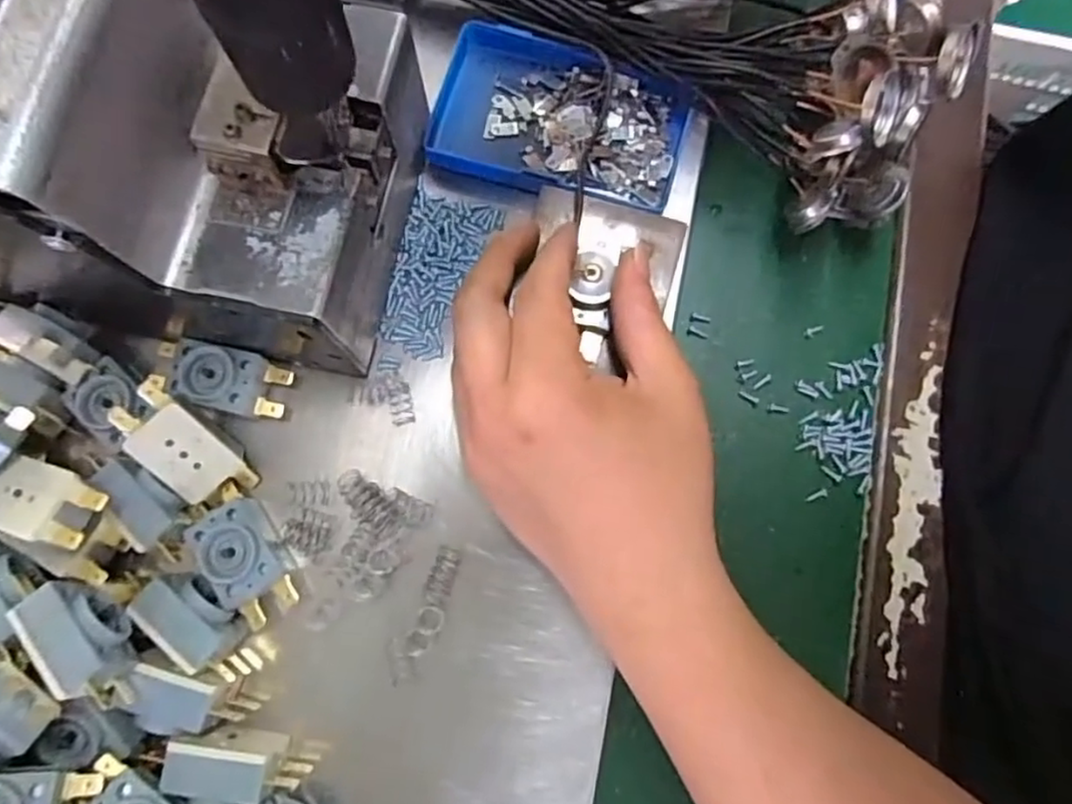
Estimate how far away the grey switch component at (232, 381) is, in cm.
29.4
